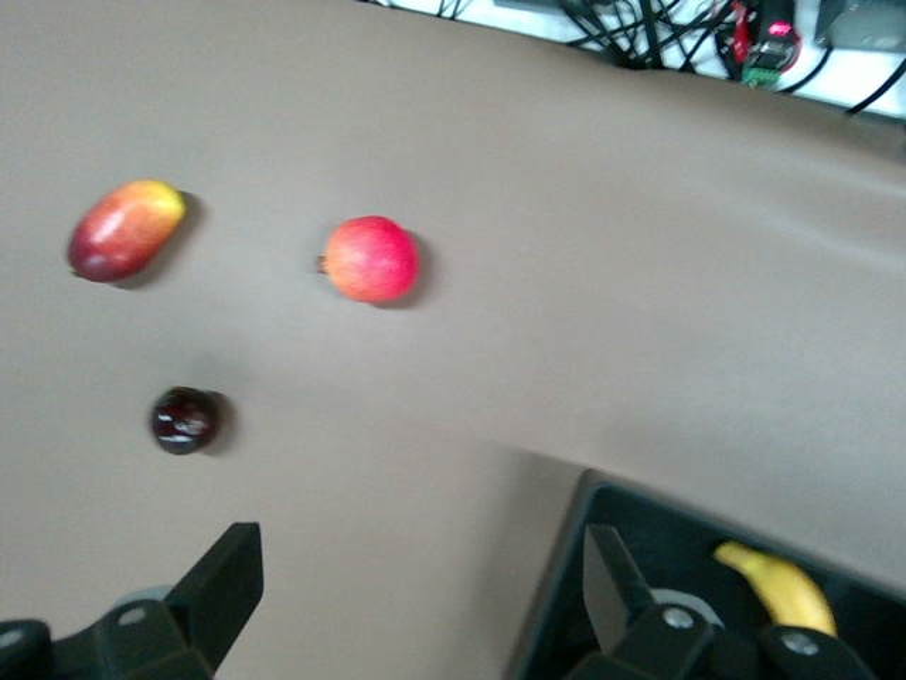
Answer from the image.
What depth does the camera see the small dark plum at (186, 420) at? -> 48.8 cm
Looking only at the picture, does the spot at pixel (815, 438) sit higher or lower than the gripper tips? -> higher
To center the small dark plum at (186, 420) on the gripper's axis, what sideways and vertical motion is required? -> left by 23.3 cm, then down by 3.2 cm
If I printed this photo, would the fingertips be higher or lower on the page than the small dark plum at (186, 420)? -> lower
